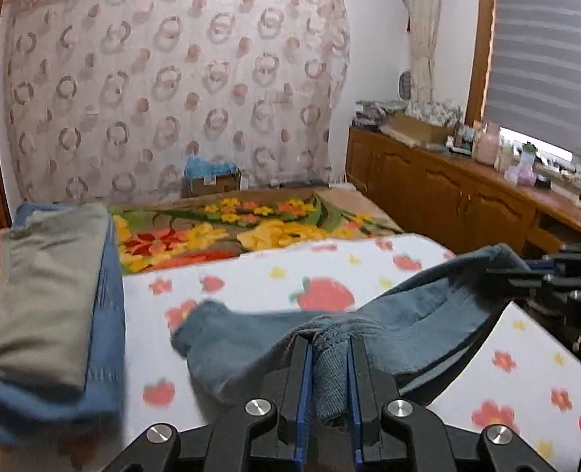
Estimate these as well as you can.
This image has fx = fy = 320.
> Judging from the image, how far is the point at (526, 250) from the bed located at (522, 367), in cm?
113.9
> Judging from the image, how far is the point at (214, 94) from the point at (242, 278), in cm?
167.3
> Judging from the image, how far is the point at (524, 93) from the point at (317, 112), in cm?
129.3
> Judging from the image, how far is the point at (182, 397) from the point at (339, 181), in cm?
215.4
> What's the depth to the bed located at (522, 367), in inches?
11.1
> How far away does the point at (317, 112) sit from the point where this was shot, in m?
2.021
